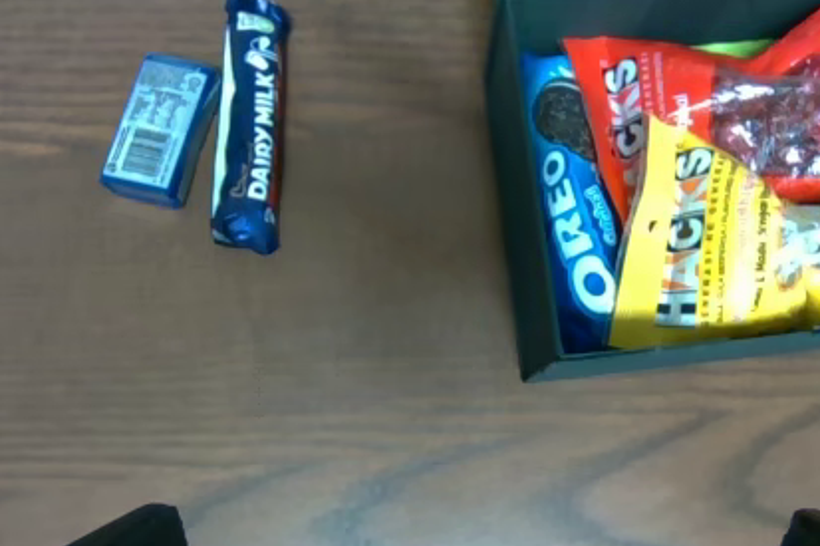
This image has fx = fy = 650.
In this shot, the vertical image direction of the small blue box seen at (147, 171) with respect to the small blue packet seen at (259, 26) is down.
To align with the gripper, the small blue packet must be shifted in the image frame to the right.
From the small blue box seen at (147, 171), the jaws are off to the right as seen in the photo.
